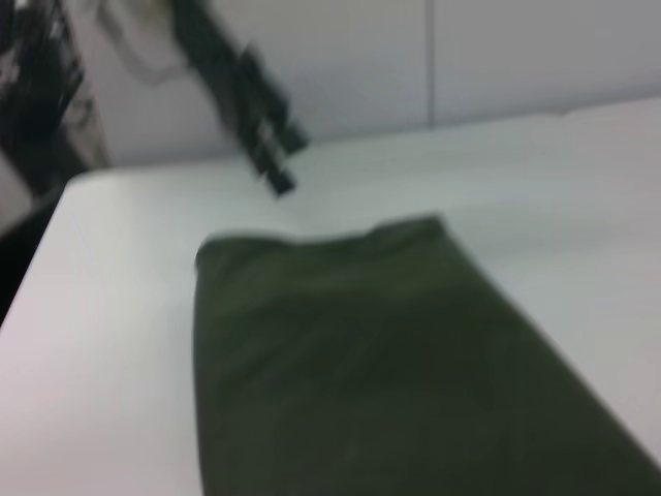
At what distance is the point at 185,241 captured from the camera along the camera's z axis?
1.806 ft

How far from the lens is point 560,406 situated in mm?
336

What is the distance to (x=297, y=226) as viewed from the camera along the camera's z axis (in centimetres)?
56.0

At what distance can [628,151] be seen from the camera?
2.145 feet

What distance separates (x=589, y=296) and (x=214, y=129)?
0.495 m

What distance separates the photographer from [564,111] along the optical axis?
32.14 inches

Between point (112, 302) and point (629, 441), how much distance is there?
354 mm

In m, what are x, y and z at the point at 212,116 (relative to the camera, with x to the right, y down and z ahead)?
(-0.149, -0.160, 0.753)

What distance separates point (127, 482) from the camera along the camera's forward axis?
31.7 centimetres

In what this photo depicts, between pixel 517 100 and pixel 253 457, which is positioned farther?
pixel 517 100

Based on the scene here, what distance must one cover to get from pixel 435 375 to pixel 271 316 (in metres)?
0.115

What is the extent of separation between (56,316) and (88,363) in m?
0.072

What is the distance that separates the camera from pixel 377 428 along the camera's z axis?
0.329 meters

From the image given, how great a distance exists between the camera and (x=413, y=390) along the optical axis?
35.4 cm

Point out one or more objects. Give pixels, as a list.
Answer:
- folded band (360, 362)

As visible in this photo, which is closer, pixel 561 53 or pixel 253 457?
pixel 253 457

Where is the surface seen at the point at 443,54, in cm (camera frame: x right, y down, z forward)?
(13.0, -23.8, 76.4)

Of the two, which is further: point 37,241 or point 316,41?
point 316,41
